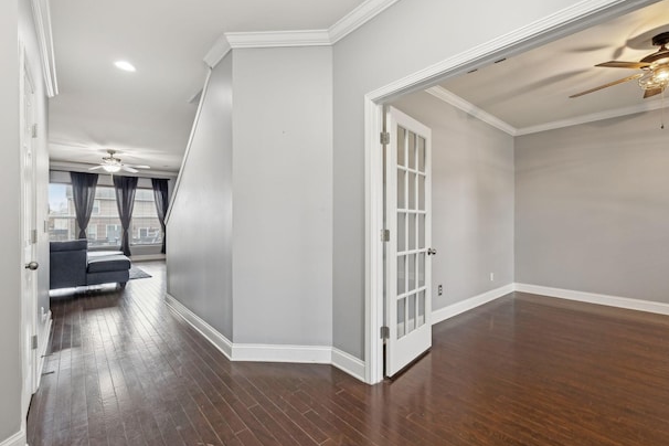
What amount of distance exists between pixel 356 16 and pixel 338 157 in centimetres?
107

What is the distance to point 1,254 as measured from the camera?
1457mm

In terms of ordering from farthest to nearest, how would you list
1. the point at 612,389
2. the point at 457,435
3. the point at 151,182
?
the point at 151,182, the point at 612,389, the point at 457,435

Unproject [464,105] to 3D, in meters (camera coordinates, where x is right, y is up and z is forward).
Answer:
(1.75, 1.58, 4.00)

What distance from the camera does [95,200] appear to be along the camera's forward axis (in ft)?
29.2

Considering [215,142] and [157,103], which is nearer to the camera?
[215,142]

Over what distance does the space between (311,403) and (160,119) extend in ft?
16.4

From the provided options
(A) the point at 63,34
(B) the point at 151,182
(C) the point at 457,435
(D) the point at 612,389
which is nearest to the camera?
(C) the point at 457,435

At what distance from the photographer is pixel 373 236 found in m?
2.24

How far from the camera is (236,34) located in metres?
2.61

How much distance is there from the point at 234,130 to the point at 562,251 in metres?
5.10

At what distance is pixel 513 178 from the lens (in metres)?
5.17

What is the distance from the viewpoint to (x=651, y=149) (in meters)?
3.99

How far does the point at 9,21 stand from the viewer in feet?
4.86

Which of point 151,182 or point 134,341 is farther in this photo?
point 151,182

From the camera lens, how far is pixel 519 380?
2.32 m

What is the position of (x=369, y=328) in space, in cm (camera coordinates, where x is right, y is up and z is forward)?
(27, -80, 224)

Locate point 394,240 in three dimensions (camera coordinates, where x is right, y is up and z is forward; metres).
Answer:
(0.48, -0.14, 2.34)

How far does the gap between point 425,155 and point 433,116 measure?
3.36ft

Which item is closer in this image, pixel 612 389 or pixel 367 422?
pixel 367 422

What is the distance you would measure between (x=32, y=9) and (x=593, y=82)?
17.2 feet

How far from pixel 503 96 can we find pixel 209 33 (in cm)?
347

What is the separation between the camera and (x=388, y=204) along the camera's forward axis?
2.29 meters
